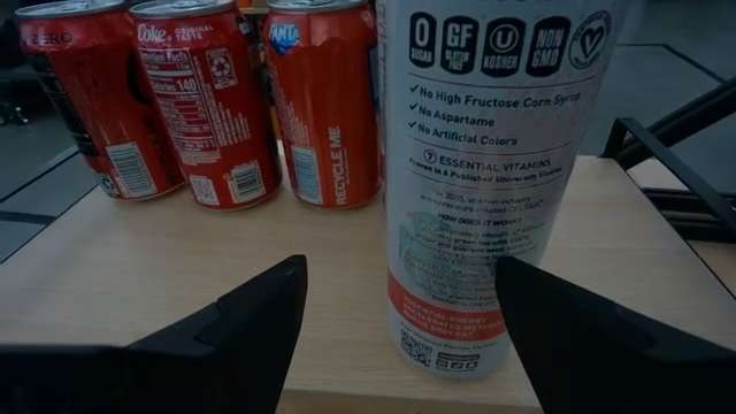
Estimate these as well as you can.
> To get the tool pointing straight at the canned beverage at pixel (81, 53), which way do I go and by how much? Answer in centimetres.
left by 17.0cm and up by 6.7cm
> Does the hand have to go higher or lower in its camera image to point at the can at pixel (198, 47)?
up
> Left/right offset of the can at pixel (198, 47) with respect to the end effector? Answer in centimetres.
left by 9.8cm
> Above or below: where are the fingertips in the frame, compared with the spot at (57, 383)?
above
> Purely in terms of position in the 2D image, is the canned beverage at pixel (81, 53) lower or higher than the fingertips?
higher
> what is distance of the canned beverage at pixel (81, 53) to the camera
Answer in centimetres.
20.3cm
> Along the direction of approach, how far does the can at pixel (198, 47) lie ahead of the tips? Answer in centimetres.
10.7cm
